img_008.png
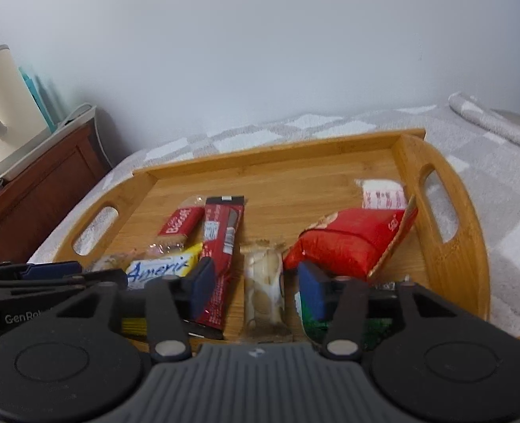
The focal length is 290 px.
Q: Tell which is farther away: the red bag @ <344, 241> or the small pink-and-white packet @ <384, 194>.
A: small pink-and-white packet
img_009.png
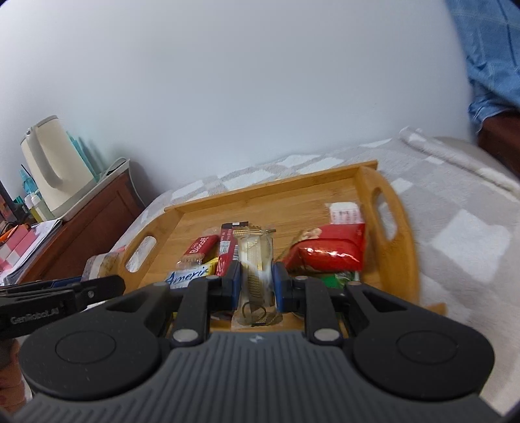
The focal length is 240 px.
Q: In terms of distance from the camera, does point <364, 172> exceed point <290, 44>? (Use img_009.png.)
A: no
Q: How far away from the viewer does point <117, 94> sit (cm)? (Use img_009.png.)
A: 56.5
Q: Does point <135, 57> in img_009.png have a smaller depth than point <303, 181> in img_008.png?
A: no
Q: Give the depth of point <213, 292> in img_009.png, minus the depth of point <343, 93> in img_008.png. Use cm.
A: -39.1
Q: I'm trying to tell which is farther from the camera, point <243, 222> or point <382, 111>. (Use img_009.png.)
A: point <382, 111>
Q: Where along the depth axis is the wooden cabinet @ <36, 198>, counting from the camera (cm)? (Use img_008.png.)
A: 44.2
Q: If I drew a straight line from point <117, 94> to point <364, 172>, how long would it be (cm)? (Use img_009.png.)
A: 67.0
